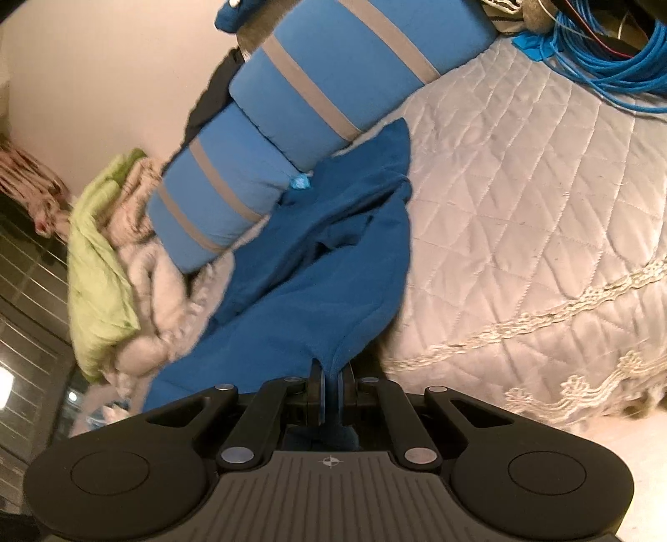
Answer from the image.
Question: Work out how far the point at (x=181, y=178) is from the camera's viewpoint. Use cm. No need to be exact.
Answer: About 83 cm

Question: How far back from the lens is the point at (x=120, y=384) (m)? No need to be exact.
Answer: About 1.06 m

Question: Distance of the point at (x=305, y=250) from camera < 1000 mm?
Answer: Yes

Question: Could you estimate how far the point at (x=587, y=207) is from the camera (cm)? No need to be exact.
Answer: About 18 cm

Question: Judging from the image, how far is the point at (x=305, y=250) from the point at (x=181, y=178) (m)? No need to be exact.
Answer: About 0.64 m

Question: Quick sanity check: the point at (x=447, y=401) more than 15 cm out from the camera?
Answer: No

